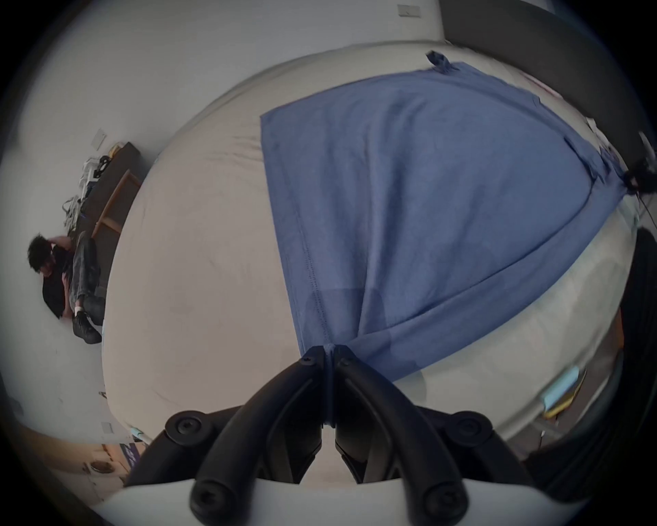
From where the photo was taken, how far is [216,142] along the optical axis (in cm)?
35.9

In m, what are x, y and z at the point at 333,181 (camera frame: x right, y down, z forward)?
(0.005, -0.084, 0.187)

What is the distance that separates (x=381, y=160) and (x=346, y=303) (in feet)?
0.468

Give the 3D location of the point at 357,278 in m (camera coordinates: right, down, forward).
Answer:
(0.022, 0.011, 0.145)

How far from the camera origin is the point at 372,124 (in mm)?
202

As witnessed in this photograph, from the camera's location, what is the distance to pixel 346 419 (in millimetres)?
74

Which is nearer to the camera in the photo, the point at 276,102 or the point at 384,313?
the point at 384,313

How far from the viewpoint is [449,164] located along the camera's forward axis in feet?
0.518

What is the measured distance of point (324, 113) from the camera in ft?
0.827

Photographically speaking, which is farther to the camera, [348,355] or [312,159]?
[312,159]

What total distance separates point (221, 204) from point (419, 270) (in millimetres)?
257

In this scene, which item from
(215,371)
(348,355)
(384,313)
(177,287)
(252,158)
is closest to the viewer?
(348,355)

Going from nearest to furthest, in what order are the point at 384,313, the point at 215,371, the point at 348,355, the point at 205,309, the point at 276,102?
the point at 348,355 → the point at 384,313 → the point at 215,371 → the point at 205,309 → the point at 276,102

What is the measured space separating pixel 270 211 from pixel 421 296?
16.9 centimetres

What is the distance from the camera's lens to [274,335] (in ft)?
0.488

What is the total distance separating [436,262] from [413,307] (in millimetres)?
38

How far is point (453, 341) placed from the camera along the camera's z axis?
119 millimetres

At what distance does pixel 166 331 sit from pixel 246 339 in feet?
0.491

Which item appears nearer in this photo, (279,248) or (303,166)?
(279,248)

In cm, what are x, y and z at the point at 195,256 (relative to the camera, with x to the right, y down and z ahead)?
(-17.4, -0.9, 21.6)

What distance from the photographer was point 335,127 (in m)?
0.227

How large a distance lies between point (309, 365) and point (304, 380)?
1.1 centimetres

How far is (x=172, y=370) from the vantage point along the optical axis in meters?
0.166
